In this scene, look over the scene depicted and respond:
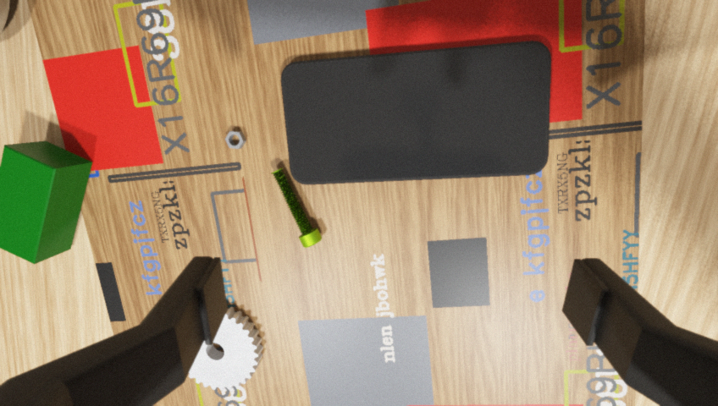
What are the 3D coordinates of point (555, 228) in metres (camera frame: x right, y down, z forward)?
(0.110, 0.014, 0.238)

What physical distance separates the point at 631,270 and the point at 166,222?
277 millimetres

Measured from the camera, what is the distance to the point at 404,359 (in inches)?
10.56

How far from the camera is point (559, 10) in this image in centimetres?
21.3

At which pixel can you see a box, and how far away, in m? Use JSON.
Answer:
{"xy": [40, 199], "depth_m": 0.244}

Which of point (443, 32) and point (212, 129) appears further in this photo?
point (212, 129)

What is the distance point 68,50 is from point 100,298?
6.33 inches

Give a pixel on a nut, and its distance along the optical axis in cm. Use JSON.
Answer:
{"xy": [230, 139], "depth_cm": 24.9}

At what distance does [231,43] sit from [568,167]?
0.198m

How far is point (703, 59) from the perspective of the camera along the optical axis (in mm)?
211

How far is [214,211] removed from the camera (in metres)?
0.263

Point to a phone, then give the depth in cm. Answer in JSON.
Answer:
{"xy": [419, 114], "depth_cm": 22.6}

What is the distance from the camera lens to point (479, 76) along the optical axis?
217 millimetres

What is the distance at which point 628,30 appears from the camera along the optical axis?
211 mm

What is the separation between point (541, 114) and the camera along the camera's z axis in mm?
217

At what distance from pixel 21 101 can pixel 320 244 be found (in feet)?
0.682

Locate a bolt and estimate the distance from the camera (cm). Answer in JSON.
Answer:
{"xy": [297, 211], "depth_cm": 24.7}

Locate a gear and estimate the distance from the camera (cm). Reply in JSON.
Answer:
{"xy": [234, 355], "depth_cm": 27.3}

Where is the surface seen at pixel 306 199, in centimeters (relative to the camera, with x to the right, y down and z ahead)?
(-3.1, -0.2, 25.3)

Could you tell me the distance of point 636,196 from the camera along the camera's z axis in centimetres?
22.8

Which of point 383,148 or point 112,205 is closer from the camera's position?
point 383,148
